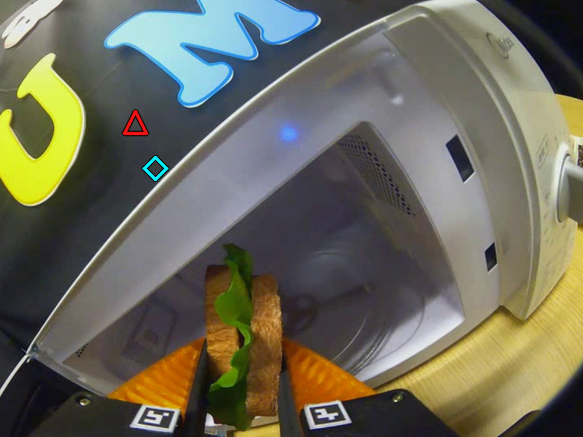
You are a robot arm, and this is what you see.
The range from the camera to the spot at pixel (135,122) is 14 in.
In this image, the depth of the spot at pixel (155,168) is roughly 15 in.
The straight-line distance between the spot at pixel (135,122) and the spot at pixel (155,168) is 4 in.
